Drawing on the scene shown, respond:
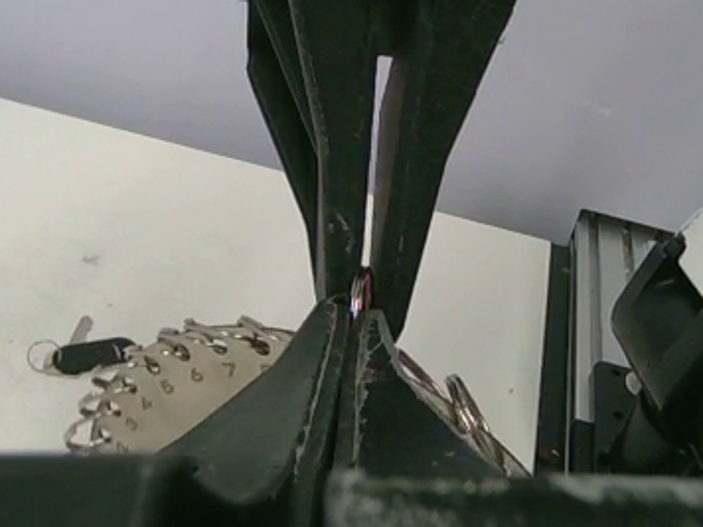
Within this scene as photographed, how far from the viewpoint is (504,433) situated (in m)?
0.468

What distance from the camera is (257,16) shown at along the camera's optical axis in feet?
0.599

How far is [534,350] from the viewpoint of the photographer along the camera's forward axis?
535mm

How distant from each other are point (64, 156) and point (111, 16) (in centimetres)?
14.7

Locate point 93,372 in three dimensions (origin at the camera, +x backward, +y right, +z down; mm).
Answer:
(-458, -149, 63)

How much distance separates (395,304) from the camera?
0.159 metres

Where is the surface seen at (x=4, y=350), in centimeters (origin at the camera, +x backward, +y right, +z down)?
(-46.3, -20.3, 5.1)

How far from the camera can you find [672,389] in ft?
1.155

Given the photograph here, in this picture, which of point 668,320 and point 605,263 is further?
point 605,263

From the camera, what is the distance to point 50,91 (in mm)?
758

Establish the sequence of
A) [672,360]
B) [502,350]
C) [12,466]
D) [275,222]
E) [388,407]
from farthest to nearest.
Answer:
[275,222] → [502,350] → [672,360] → [388,407] → [12,466]

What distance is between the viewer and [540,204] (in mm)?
696

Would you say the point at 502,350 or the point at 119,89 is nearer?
the point at 502,350

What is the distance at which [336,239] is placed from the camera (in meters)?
0.152

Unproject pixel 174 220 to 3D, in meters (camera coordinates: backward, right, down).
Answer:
(-0.596, -0.134, -0.034)

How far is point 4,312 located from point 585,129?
1.526 feet

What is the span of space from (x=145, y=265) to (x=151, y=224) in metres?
0.051

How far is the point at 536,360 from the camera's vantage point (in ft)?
1.730

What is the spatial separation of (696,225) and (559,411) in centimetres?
17.6

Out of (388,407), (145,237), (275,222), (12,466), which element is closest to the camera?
(12,466)

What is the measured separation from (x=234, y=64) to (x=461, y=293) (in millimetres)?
300

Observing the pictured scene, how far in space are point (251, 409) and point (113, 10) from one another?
26.80 inches

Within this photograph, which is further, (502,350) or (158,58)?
(158,58)
